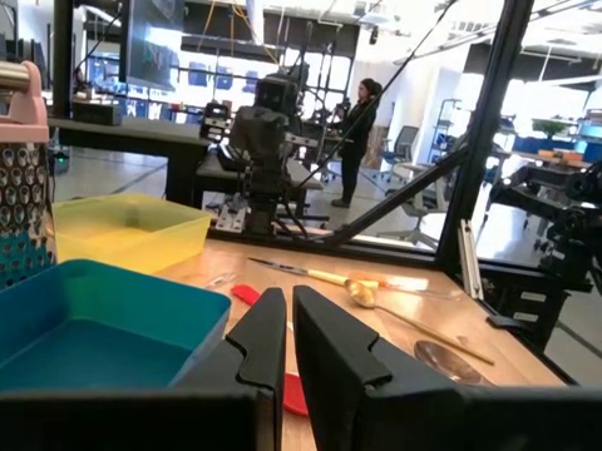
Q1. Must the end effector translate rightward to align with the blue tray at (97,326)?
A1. Nope

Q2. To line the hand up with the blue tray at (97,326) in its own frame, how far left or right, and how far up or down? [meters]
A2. 0.172 to the left, 0.191 down

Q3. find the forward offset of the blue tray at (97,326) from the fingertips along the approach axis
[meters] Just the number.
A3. 0.277

